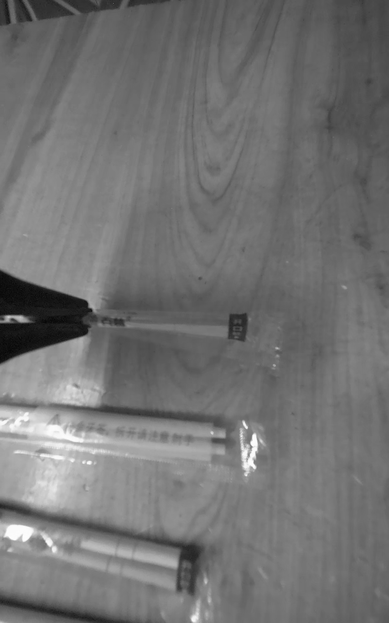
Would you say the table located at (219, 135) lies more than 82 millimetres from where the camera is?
yes
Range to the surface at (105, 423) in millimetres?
It's roughly 94 millimetres from the lens.
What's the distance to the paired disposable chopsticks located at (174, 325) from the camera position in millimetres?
Its depth is about 97 millimetres.
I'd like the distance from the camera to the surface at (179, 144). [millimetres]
Roughly 122 millimetres from the viewpoint.
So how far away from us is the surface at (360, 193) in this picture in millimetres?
It's 100 millimetres away.
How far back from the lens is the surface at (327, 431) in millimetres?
Roughly 82 millimetres.
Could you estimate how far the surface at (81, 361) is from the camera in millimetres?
Looks like 102 millimetres.
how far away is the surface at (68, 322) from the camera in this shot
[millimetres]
That's 81 millimetres.
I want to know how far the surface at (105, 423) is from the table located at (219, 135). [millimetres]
That's roughly 155 millimetres.
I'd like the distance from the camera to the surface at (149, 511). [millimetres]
The surface at (149, 511) sits about 85 millimetres away.
